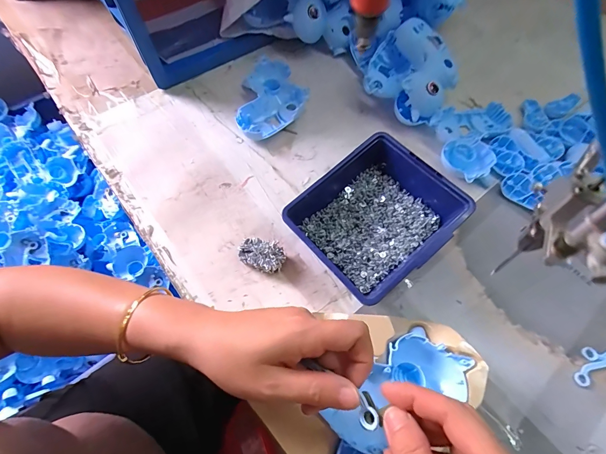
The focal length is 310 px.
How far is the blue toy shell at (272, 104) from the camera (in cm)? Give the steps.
Endpoints: (290, 70), (243, 134)
Actual size ~ 12.5 cm
Size in the image = sqrt((290 - 243)**2 + (134 - 70)**2) = 79 px
Depth = focal length * actual size / size in the image = 310 * 12.5 / 79 = 49.1 cm
